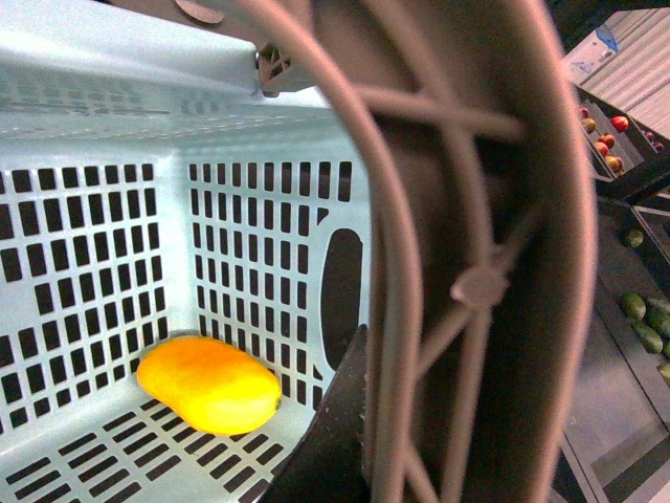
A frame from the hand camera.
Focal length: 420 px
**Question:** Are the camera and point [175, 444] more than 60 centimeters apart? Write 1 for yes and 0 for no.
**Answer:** 0

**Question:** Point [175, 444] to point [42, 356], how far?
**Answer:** Roughly 10.7 centimeters.

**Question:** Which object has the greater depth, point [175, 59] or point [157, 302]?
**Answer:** Point [157, 302].

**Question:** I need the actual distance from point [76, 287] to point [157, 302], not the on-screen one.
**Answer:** Roughly 6.5 centimeters.

